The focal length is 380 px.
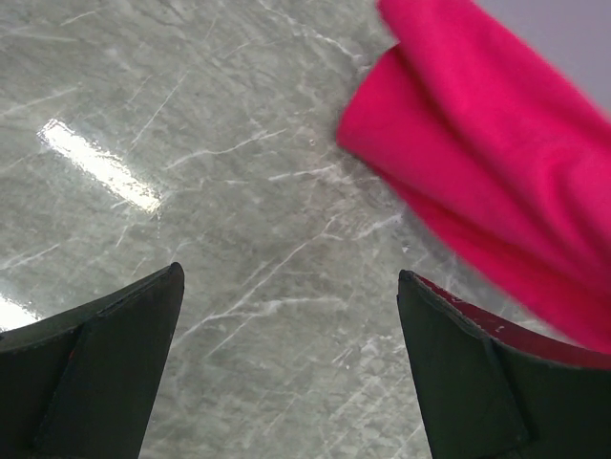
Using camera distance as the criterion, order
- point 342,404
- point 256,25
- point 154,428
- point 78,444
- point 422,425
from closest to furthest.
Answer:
point 78,444
point 154,428
point 256,25
point 342,404
point 422,425

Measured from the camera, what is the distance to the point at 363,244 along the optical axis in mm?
440

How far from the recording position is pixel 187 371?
34.7 cm

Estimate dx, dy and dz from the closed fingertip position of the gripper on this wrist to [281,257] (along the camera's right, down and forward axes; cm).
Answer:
(-1.8, 0.9, 24.3)

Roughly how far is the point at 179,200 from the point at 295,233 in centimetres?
12.4

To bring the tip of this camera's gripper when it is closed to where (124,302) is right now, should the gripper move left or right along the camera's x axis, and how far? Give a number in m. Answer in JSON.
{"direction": "left", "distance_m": 0.044}

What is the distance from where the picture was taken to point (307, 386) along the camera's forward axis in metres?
0.40

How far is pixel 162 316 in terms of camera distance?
0.13 metres

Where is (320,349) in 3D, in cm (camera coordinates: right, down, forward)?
(1.8, 12.9, 41.2)

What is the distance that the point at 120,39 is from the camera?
32.4 cm

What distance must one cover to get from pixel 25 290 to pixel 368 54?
425 millimetres

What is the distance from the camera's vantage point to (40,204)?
0.971ft

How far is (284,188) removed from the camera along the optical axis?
0.39m

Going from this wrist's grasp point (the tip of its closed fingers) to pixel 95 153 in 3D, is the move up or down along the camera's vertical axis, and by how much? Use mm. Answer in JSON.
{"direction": "up", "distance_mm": 84}

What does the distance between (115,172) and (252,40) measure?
0.19 metres

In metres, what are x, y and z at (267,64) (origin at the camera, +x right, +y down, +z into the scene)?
(-0.038, -0.174, 0.387)

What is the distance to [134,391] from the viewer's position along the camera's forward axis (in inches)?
4.29

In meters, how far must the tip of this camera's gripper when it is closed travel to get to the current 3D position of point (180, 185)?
0.23

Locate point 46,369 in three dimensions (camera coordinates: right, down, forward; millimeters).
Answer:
(-50, 27, 72)

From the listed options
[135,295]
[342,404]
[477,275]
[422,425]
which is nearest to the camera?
[135,295]

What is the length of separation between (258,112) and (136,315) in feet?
1.01

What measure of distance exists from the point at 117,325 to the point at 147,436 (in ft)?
0.96

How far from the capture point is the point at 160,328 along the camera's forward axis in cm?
12.8

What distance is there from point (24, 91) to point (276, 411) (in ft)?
1.20

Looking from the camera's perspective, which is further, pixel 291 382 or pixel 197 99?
pixel 291 382

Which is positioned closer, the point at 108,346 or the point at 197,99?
the point at 108,346
